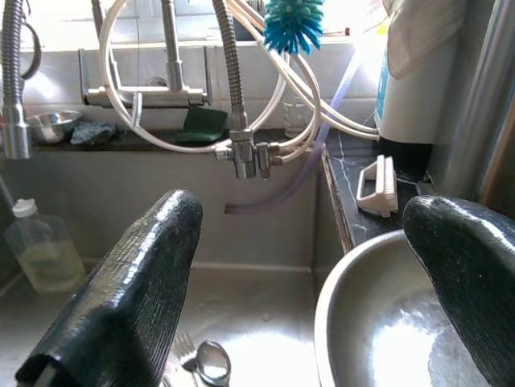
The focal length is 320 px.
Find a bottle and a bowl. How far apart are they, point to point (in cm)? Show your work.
Bottle: pixel (38, 238), depth ≈ 49.8 cm
Bowl: pixel (51, 128), depth ≈ 48.8 cm
Gap across the image ≈ 17.1 cm
Depth gap = 49.8 - 48.8 = 1.0 cm
Total distance = sqrt(gap across the image^2 + depth gap^2) = sqrt(17.1^2 + 1.0^2) = 17.1 cm
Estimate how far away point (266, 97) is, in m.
0.479
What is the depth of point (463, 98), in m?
0.265
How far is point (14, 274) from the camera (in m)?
0.563
